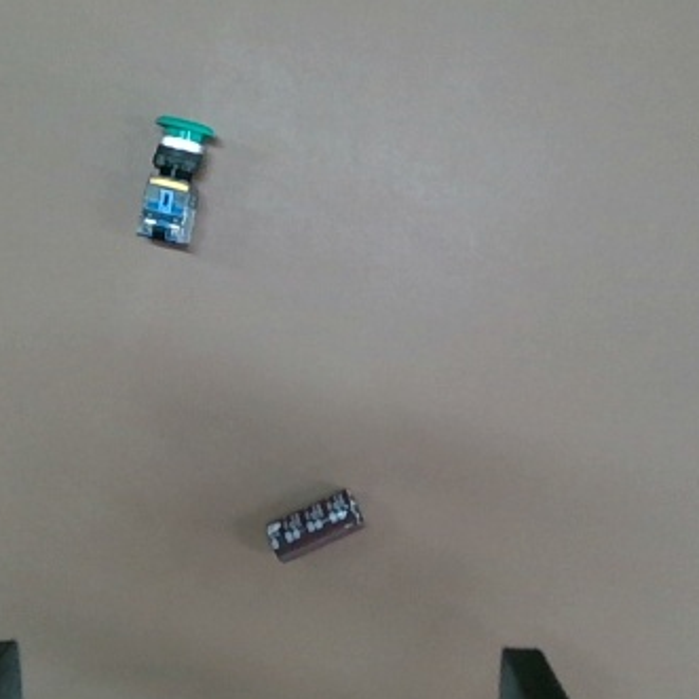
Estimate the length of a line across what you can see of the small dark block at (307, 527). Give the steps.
True span ≈ 6.8 cm
Edges: (268, 546), (358, 504)
Span in pixels = √((358 - 268)² + (546 - 504)²) = 99 px
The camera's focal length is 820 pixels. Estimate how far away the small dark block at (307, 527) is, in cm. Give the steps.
Depth = focal length × true span / span in pixels = 820 × 6.8 / 99 = 56.3 cm
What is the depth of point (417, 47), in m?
0.534
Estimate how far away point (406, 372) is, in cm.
56.3
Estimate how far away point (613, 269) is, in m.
0.550
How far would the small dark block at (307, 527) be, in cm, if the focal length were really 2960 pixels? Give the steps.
Depth = focal length × true span / span in pixels = 2960 × 6.8 / 99 = 203.3 cm
